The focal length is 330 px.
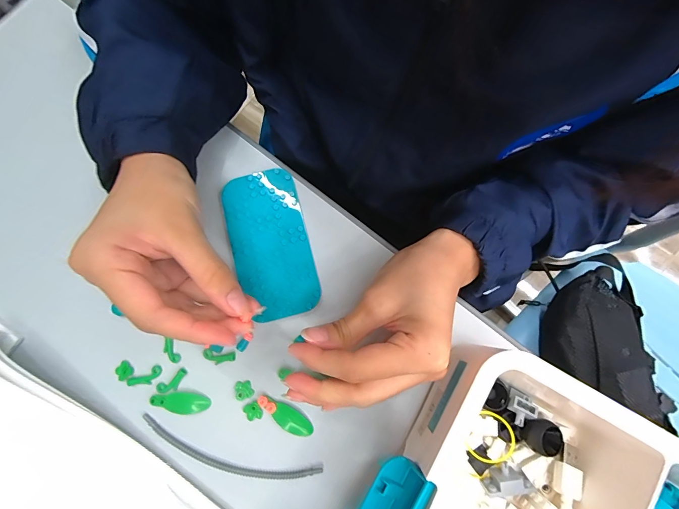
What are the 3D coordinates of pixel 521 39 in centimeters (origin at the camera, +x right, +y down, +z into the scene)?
(9.9, -11.8, 18.1)

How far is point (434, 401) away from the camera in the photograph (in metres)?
0.227

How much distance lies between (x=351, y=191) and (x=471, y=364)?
0.631ft

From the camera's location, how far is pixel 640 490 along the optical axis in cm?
18.2

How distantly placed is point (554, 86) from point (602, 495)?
9.60 inches

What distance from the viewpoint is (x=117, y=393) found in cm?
26.6

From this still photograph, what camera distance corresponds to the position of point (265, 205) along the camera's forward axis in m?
0.284

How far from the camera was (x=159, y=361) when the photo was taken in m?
0.269

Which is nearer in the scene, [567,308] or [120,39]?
[120,39]

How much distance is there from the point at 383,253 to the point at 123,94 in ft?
0.714

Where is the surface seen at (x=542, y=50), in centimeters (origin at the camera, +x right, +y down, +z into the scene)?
(11.2, -11.2, 18.3)

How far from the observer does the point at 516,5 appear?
0.564ft

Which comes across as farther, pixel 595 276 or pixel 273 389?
pixel 595 276

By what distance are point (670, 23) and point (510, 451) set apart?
0.260m

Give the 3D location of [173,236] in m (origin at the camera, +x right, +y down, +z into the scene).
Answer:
(-0.093, -0.010, 0.186)

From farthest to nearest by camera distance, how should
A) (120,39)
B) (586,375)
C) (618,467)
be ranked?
(586,375)
(120,39)
(618,467)

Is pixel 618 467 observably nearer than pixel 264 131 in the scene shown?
Yes

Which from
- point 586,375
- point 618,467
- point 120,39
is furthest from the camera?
point 586,375

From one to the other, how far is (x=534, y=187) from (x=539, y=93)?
0.308 feet

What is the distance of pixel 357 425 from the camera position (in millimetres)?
253

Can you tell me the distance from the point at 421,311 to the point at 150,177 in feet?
0.579

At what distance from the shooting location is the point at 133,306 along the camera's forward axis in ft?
0.555

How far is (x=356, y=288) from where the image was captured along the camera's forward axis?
0.898 ft
